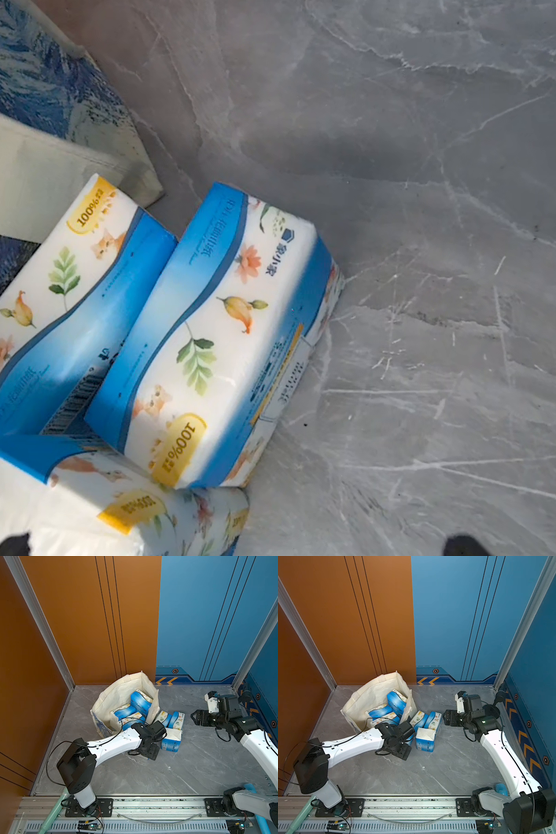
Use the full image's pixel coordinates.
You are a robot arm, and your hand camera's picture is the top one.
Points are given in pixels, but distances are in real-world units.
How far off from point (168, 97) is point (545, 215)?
0.27m

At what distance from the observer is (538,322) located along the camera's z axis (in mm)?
301

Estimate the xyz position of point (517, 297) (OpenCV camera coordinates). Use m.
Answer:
(0.132, 0.009, 0.307)

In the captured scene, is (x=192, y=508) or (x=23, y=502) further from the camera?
(x=192, y=508)

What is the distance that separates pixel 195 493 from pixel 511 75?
296 mm

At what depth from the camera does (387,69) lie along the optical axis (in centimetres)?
36.3

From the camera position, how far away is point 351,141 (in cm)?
35.6

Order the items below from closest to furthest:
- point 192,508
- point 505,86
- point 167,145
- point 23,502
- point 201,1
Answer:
point 23,502 < point 192,508 < point 505,86 < point 167,145 < point 201,1

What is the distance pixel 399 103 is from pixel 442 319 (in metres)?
0.14

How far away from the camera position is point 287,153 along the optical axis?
1.200ft

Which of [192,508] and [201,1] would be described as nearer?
[192,508]

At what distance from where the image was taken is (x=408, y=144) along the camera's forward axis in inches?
13.62

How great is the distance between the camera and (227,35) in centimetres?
40.6

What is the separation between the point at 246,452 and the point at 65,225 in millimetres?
151

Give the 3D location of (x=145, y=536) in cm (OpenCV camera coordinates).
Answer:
(-5.0, 8.9, 19.6)

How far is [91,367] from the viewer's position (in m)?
0.27

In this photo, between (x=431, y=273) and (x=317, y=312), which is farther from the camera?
(x=431, y=273)

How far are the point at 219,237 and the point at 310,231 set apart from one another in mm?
46

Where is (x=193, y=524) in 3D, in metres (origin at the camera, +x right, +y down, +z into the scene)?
(-0.039, 0.104, 0.241)

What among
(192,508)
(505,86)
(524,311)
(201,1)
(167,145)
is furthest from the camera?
(201,1)

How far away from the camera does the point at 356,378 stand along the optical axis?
31.7 cm

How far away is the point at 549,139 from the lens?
325 millimetres

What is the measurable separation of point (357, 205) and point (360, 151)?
1.39 inches
